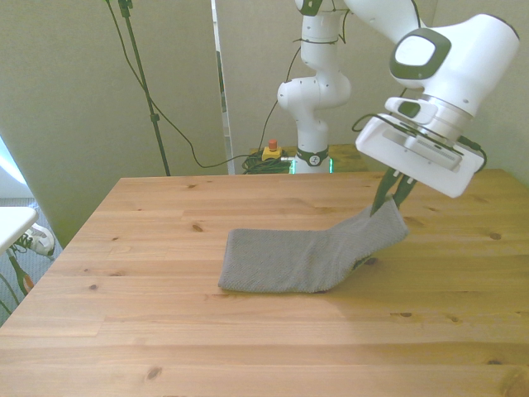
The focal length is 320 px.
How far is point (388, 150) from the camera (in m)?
0.543
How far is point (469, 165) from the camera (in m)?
0.528
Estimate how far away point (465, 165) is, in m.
0.529
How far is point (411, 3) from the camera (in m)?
0.645
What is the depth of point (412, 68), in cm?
51.9
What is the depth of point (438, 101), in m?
0.492
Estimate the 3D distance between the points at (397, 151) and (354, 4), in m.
0.342
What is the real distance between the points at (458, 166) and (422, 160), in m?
0.058
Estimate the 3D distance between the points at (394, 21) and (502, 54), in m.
0.272
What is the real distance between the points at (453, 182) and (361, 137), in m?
0.171
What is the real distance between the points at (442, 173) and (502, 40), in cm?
20.3
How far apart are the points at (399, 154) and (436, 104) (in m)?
0.092
